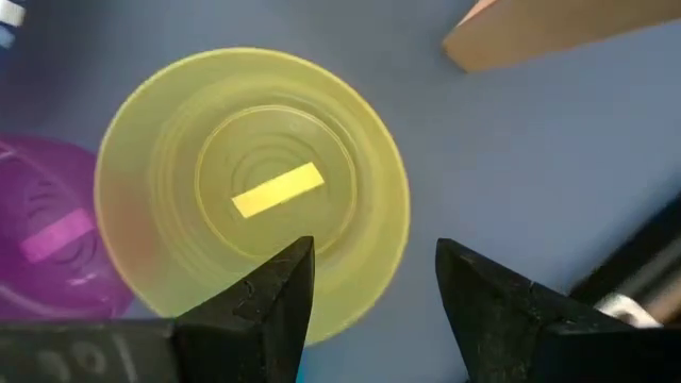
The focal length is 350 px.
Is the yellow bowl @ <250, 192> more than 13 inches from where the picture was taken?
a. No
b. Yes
a. No
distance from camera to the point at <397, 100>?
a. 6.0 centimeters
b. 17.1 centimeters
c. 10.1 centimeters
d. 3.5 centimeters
b. 17.1 centimeters
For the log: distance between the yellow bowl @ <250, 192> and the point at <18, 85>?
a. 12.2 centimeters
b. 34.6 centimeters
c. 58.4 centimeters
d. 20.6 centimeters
a. 12.2 centimeters
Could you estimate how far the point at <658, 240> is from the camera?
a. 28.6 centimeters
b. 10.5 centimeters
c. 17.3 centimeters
c. 17.3 centimeters
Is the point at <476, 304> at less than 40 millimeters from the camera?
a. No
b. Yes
a. No
